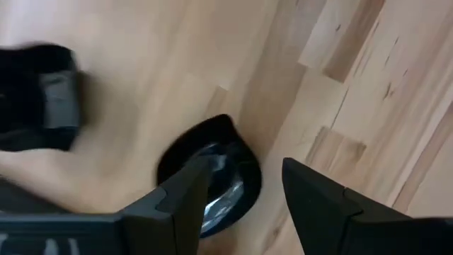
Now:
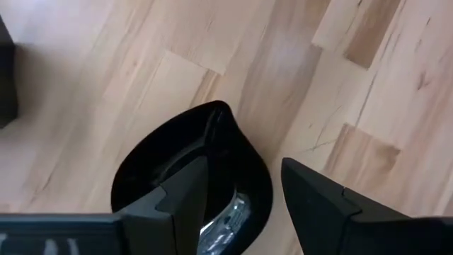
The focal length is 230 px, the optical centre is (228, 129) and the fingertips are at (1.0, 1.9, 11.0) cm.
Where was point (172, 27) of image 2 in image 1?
[190, 55]
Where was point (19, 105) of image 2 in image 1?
[86, 117]
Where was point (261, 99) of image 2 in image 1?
[258, 108]
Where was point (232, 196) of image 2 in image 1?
[234, 183]
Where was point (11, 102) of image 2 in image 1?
[80, 115]
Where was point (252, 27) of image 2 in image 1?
[251, 51]
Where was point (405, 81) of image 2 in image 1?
[373, 91]
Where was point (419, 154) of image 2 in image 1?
[382, 148]
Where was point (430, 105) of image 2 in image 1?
[394, 110]
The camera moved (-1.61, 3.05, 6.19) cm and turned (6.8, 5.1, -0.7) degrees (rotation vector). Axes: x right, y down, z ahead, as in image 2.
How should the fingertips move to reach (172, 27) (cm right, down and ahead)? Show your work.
Same point in image 1: (190, 55)
Lens distortion: small
Without the rotation = (190, 55) rotated by (-6.8, -5.1, 0.7) degrees = (171, 83)
Disparity in y = 83 − 27 = 56 px
Pixels from centre = 83 − 129 = -46 px
Depth = (focal length × move down − pixels from centre × move ahead) ÷ disparity = (230 × 3.05 − (-46) × 6.19) ÷ 56 = (701.5 − (-284.74)) ÷ 56 = 986.24 ÷ 56 = 17.6 cm
Right of the camera = (x − centre x) × depth ÷ focal length = (172 − 228) × 17.6 ÷ 230 = -4.3 cm
Down from the camera = (y − centre y) × depth ÷ focal length = (27 − 129) × 17.6 ÷ 230 = -7.8 cm
From the fingertips = (right, down, depth) − fingertips = (-4.3, -7.8, 17.6) − (1.0, 1.9, 11.0) = (-5.3, -9.7, 6.6) cm
Would closing now pinch that exact spot? no
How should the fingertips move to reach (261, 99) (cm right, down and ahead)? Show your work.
Same point in image 1: (258, 108)
Lens distortion: small
Without the rotation = (258, 108) rotated by (-6.8, -5.1, 0.7) degrees = (237, 136)
Disparity in y = 136 − 99 = 37 px
Pixels from centre = 136 − 129 = 7 px
Depth = (focal length × move down − pixels from centre × move ahead) ÷ disparity = (230 × 3.05 − 7 × 6.19) ÷ 37 = (701.5 − 43.33) ÷ 37 = 658.17 ÷ 37 = 17.8 cm
Right of the camera = (x − centre x) × depth ÷ focal length = (261 − 228) × 17.8 ÷ 230 = 2.6 cm
Down from the camera = (y − centre y) × depth ÷ focal length = (99 − 129) × 17.8 ÷ 230 = -2.3 cm
From the fingertips = (right, down, depth) − fingertips = (2.6, -2.3, 17.8) − (1.0, 1.9, 11.0) = (1.6, -4.2, 6.8) cm
Would closing now pinch that exact spot? no
